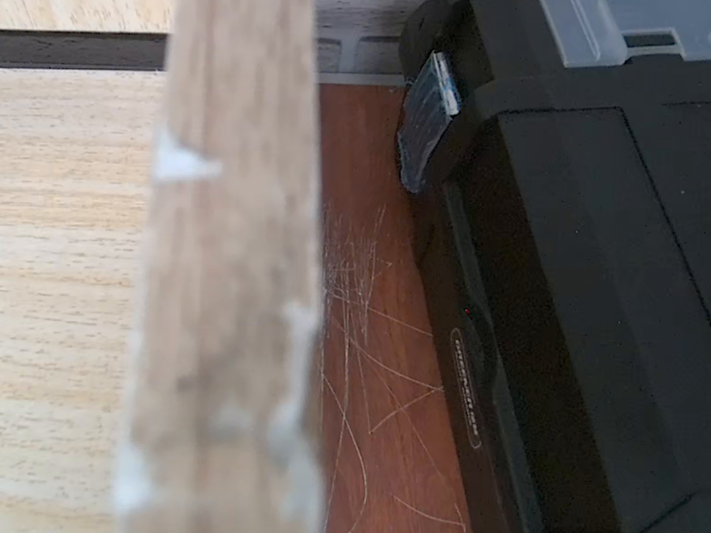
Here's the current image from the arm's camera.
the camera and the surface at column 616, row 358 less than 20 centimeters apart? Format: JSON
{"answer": false}
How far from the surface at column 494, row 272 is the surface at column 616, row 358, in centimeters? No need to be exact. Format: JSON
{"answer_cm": 7}
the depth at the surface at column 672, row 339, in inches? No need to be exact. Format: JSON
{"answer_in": 10}
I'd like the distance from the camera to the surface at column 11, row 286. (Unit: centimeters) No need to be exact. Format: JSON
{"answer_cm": 16}
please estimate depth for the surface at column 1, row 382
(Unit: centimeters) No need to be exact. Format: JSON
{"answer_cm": 15}
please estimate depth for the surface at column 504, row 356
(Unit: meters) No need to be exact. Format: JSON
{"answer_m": 0.30}
